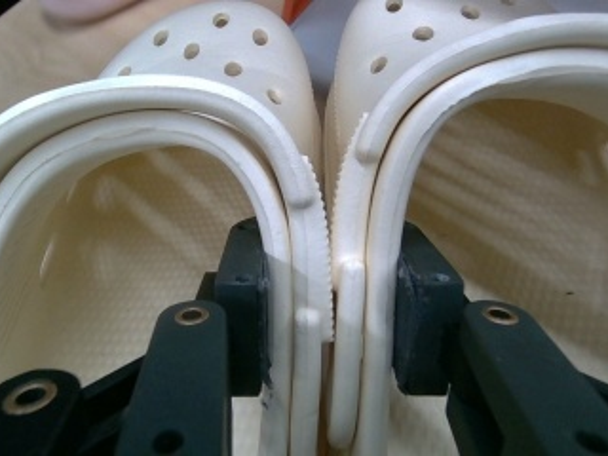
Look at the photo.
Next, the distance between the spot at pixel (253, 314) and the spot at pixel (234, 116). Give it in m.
0.040 m

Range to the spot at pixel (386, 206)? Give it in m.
0.086 m

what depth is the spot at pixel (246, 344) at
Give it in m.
0.078 m

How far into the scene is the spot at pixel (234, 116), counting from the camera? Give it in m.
0.084 m

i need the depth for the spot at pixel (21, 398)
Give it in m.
0.056 m

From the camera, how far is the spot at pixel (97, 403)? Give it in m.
0.062 m

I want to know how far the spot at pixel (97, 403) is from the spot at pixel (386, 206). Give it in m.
0.063 m

